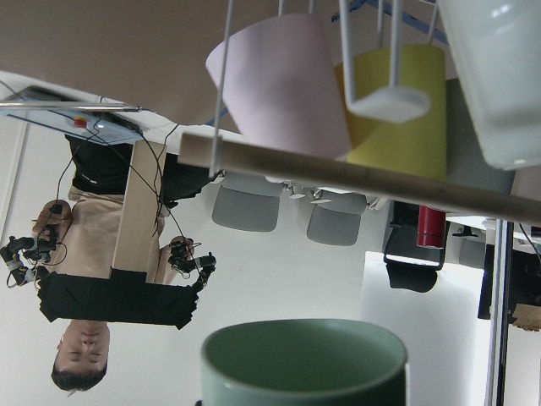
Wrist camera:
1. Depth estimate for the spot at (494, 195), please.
About 0.20 metres.
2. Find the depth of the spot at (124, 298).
About 1.17 metres.
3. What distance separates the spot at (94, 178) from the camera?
About 1.51 metres.
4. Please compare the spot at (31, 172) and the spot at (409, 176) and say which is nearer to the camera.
The spot at (409, 176).
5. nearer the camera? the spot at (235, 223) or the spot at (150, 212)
The spot at (150, 212).
